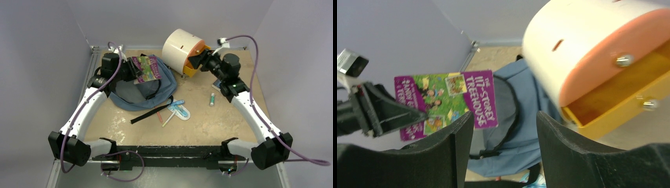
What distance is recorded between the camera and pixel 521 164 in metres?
0.426

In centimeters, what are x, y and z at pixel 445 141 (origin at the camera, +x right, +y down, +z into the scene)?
(-3.0, 2.1, 8.2)

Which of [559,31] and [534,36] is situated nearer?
[559,31]

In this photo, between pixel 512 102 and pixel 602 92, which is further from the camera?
pixel 512 102

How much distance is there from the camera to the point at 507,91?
53.2 centimetres

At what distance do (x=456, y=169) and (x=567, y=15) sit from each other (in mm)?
291

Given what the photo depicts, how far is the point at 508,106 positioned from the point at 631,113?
11.64 inches

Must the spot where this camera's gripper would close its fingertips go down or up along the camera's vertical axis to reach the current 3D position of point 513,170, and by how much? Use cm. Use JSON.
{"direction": "down", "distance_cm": 17.2}

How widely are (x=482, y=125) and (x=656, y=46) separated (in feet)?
1.038

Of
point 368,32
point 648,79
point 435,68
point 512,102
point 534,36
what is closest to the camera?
point 648,79

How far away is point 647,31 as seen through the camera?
0.231 metres

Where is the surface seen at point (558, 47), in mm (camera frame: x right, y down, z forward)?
(85, -80, 276)

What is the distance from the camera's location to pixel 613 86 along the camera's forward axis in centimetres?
29.6

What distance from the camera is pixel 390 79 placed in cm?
68.3

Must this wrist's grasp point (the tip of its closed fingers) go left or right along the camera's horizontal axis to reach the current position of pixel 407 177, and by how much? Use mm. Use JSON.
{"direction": "left", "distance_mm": 31}

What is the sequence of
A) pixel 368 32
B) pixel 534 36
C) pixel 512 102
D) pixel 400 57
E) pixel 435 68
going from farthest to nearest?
1. pixel 435 68
2. pixel 400 57
3. pixel 368 32
4. pixel 512 102
5. pixel 534 36

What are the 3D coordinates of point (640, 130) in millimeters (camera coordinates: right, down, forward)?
(292, 73, 366)

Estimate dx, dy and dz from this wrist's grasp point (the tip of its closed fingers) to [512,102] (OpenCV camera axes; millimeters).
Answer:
(20, 2, 353)

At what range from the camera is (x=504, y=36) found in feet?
2.486

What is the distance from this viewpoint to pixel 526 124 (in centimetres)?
44.6

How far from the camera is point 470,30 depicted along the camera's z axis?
83.7 cm

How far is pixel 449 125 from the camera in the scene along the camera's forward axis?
108 mm

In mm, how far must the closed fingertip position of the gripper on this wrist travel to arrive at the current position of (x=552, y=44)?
192

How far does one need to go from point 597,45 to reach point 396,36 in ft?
2.414

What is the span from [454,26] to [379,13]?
312mm

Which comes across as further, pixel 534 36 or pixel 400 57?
pixel 400 57

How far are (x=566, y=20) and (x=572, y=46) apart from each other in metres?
0.057
